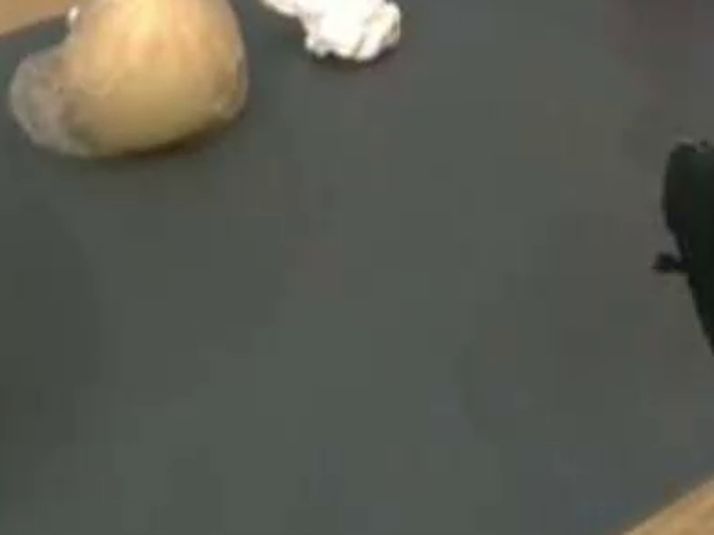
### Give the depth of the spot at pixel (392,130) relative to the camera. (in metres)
0.384 m.

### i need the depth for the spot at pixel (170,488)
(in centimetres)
25.0 cm.

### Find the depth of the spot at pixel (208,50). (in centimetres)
37.9 cm.

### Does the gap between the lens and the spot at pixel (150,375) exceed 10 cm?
Yes.

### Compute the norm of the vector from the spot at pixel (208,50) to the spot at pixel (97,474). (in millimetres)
171 mm.

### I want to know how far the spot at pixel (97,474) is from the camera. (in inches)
10.0 in.

